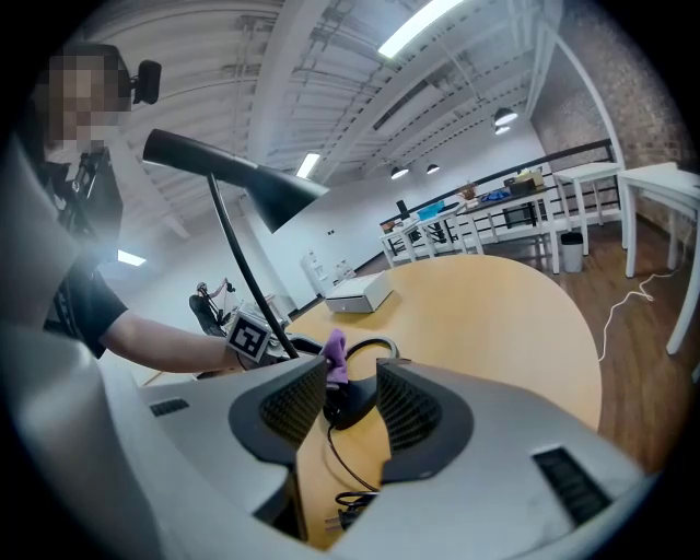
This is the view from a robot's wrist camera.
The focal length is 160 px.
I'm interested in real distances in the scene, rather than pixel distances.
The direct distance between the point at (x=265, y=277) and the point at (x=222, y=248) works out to 105 centimeters.
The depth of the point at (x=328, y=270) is 393 centimeters.
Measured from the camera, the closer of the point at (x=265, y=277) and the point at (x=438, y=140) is the point at (x=265, y=277).
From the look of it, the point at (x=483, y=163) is 354 centimeters from the camera.
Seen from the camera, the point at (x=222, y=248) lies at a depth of 274 centimeters.
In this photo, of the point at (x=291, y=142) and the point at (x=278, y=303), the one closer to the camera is the point at (x=291, y=142).
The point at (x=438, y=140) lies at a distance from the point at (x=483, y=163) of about 155 centimeters.
